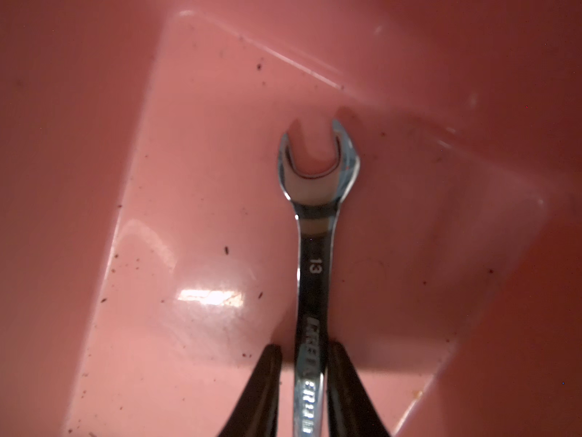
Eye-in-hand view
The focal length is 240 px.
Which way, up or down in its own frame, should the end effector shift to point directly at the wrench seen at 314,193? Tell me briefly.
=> The gripper should go up.
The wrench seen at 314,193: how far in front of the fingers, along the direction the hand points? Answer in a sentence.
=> The axial distance from the jaws to the wrench seen at 314,193 is 1.0 cm.
